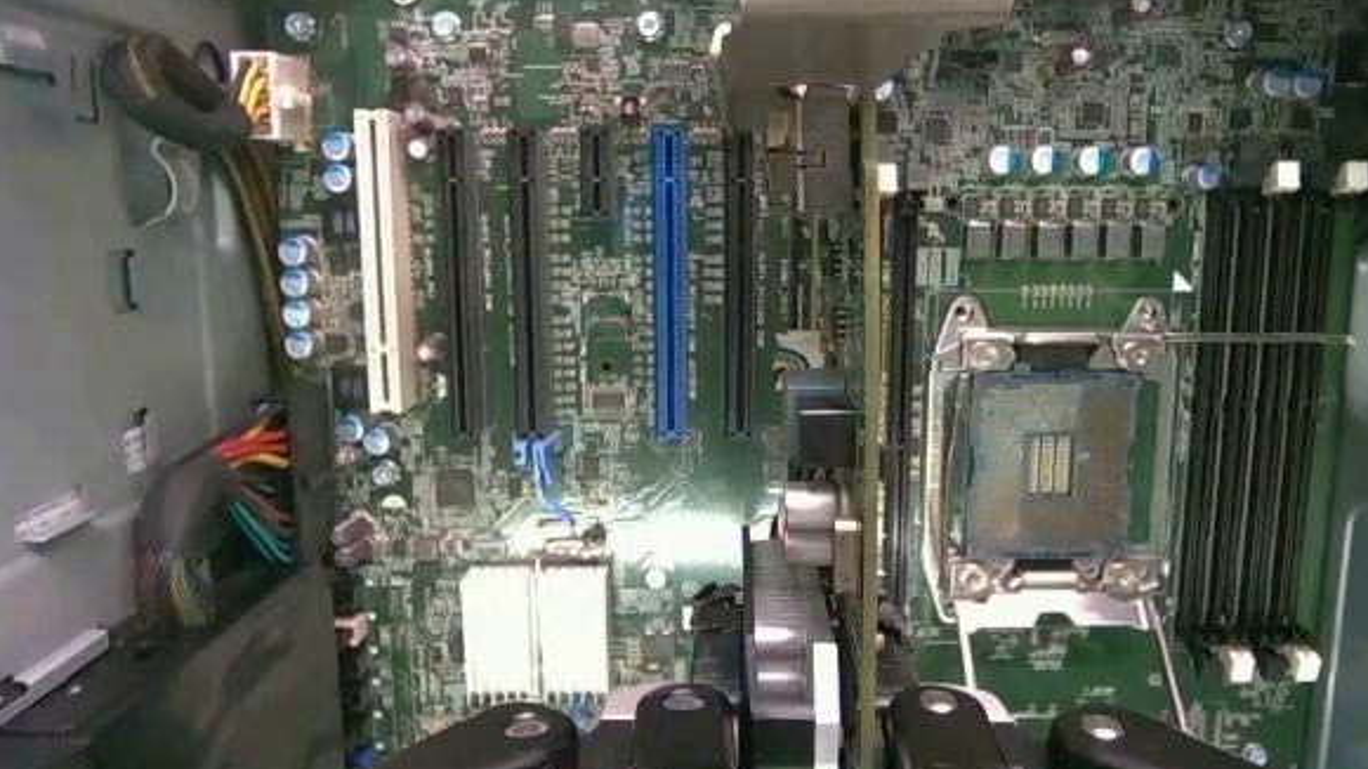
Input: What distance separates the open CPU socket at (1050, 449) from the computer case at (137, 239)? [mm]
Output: 254 mm
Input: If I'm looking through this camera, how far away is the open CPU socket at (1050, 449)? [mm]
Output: 284 mm
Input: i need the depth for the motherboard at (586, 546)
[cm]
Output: 28.5 cm
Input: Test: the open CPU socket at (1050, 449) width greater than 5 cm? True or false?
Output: true
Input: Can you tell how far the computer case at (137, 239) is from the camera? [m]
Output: 0.221 m
